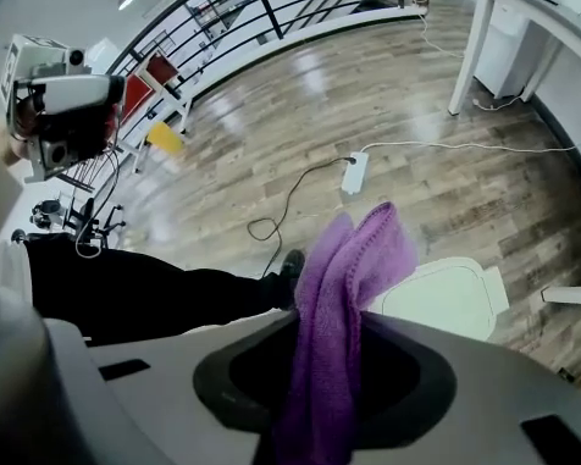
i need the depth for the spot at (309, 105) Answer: Depth: 110 centimetres.
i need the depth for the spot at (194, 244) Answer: Depth: 119 centimetres.
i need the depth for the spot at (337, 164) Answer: Depth: 91 centimetres.
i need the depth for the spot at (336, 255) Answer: Depth: 10 centimetres.
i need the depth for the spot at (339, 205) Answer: Depth: 85 centimetres.
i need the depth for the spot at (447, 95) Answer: Depth: 71 centimetres.
